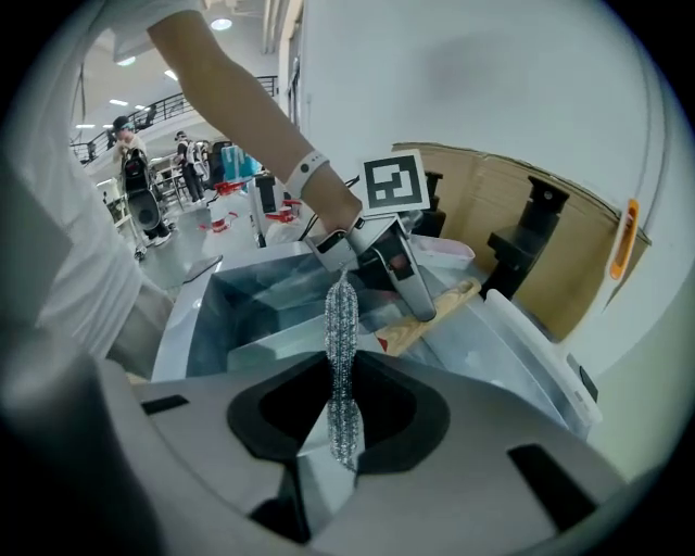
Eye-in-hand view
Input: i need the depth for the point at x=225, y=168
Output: Maybe 156.2 centimeters.
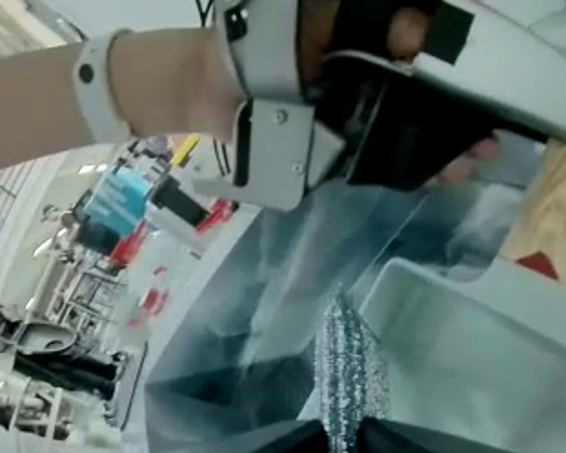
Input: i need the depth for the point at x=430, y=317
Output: Maybe 14.1 centimeters.
